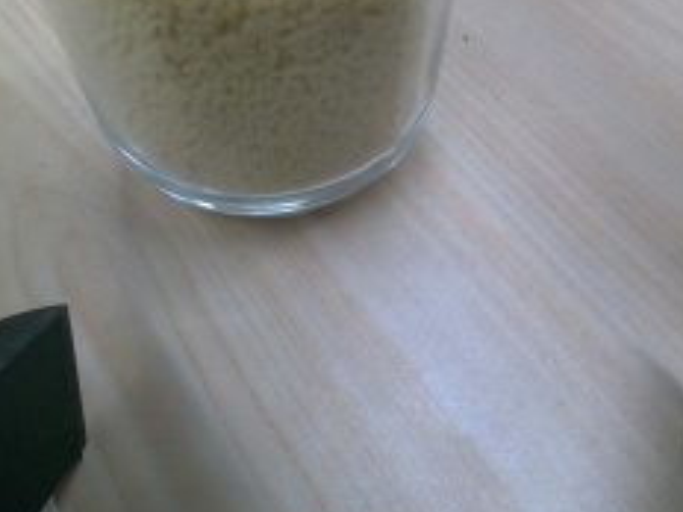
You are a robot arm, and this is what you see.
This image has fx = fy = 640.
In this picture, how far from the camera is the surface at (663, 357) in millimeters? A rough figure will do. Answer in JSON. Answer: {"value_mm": 97}
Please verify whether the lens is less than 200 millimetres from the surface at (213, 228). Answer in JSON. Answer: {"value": true}
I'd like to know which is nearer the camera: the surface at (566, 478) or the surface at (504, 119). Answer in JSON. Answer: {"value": "surface at (566, 478)"}
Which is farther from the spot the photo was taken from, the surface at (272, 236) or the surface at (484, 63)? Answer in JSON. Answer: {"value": "surface at (484, 63)"}
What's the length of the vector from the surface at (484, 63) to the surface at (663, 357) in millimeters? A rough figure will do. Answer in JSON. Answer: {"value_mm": 66}
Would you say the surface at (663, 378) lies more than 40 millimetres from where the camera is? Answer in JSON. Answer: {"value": true}
